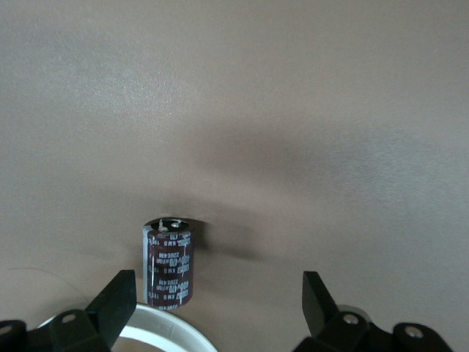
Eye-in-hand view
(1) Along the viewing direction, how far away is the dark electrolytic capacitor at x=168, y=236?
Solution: 154 mm, roughly.
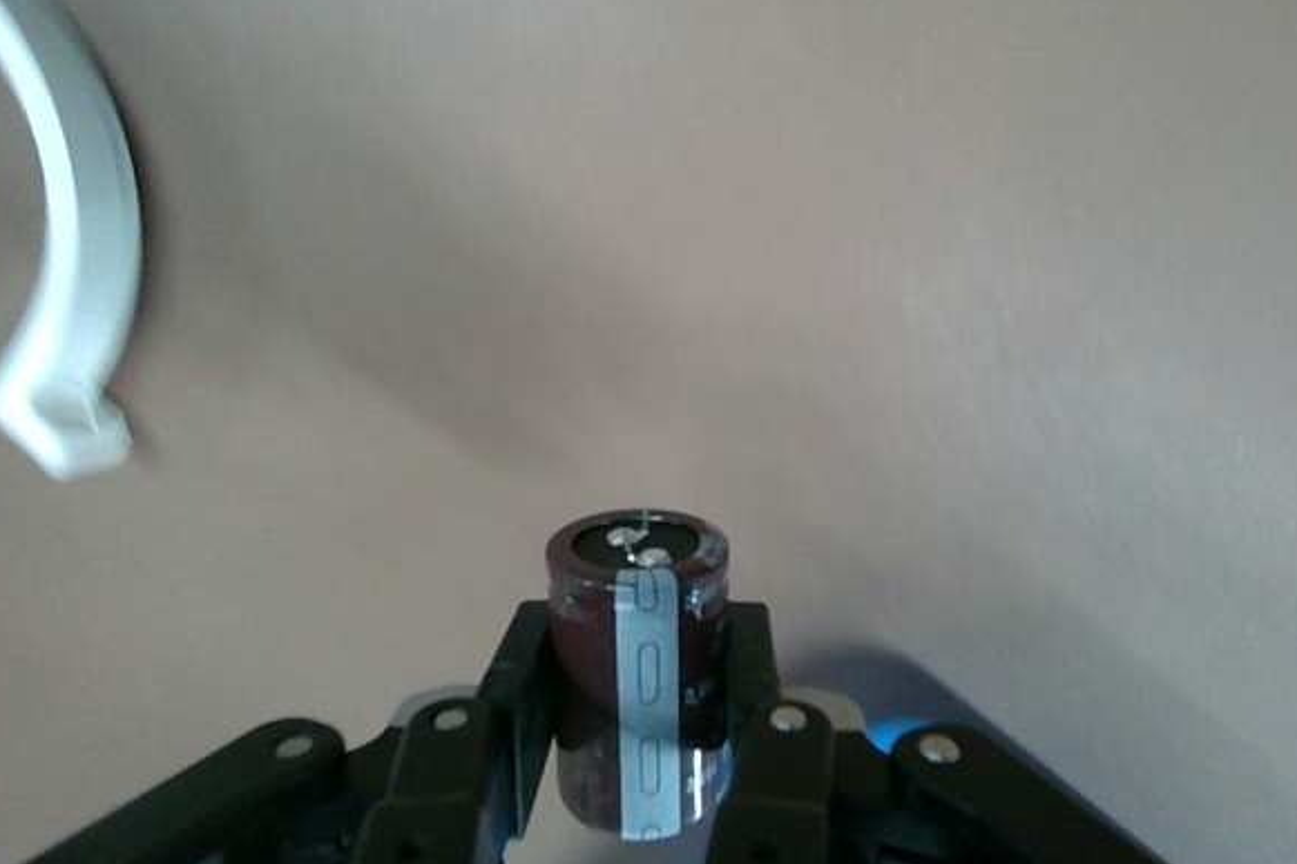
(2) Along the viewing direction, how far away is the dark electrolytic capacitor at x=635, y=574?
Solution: 129 mm, roughly.
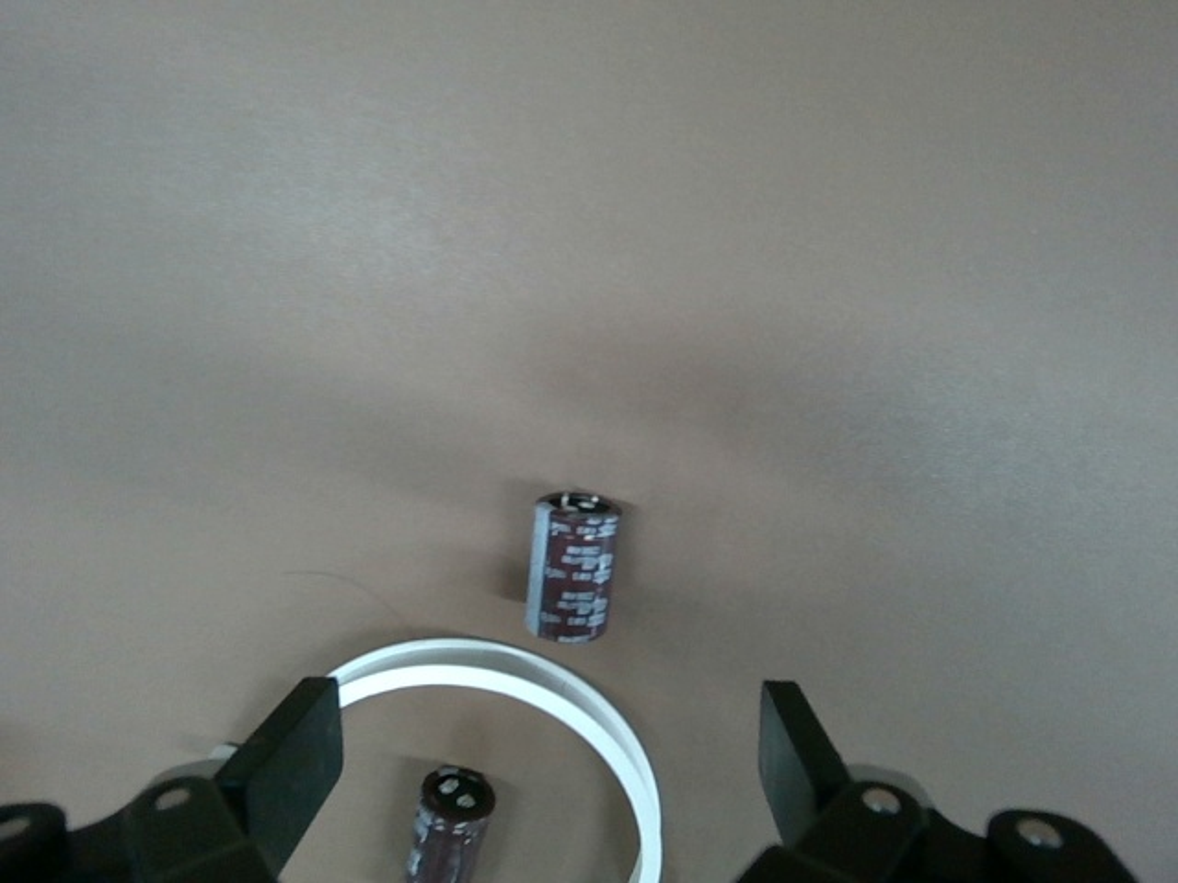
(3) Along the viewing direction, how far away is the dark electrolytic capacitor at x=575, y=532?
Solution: 237 mm, roughly.
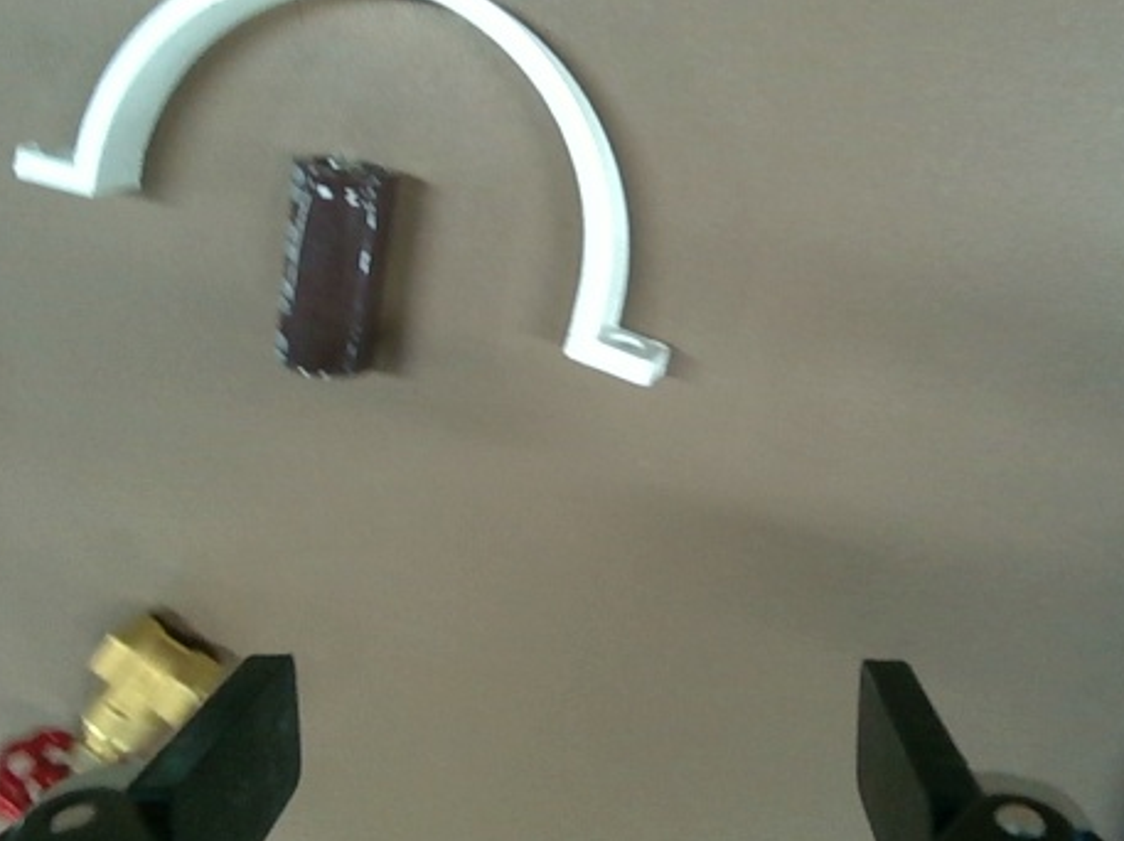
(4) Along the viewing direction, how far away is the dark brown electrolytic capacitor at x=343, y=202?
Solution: 269 mm, roughly.
